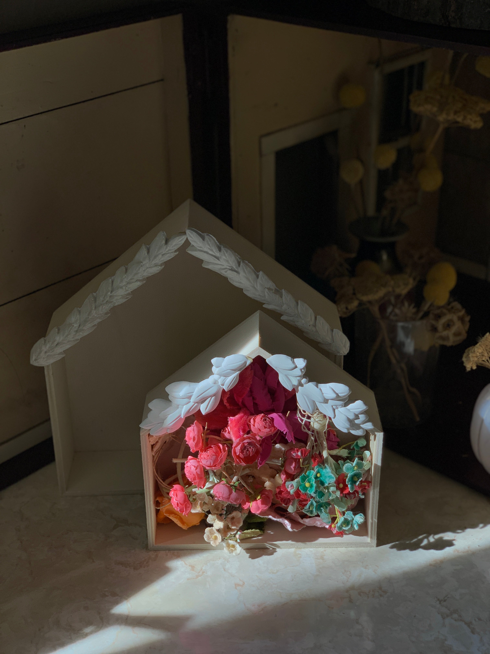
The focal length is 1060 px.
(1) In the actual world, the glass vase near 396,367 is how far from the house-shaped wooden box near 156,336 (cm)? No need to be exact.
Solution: About 27 cm.
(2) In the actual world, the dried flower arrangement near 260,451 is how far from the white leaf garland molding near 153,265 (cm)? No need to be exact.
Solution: About 18 cm.
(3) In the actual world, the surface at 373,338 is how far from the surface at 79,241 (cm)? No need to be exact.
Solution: About 32 cm.
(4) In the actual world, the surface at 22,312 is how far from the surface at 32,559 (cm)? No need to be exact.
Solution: About 24 cm.
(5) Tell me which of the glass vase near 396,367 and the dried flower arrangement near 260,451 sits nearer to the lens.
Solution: the dried flower arrangement
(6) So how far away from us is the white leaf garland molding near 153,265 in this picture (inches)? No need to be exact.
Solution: 35 in or so.
